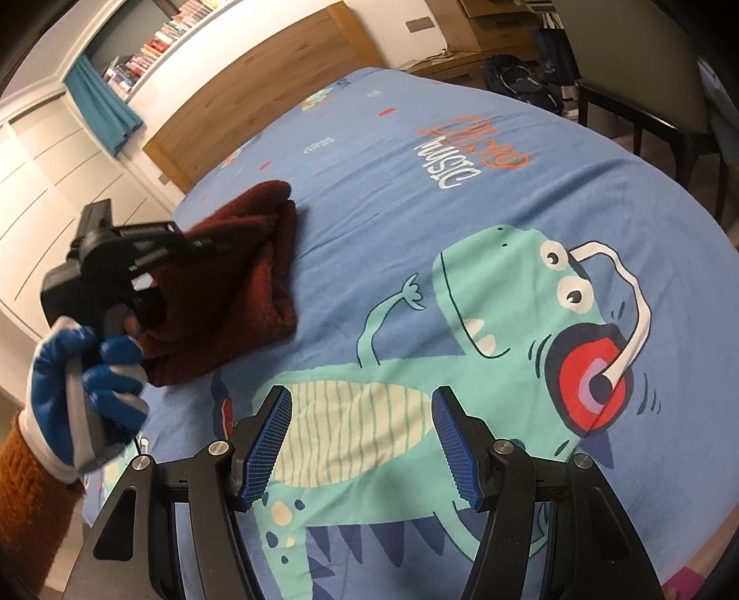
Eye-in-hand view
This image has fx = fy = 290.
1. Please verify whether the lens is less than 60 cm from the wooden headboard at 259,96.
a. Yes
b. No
b
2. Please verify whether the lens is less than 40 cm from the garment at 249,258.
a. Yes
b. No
a
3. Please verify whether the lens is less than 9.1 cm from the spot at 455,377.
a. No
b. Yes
a
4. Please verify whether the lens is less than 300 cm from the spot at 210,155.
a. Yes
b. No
a
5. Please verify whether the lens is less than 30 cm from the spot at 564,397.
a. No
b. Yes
b
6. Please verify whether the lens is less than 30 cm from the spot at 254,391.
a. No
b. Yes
b
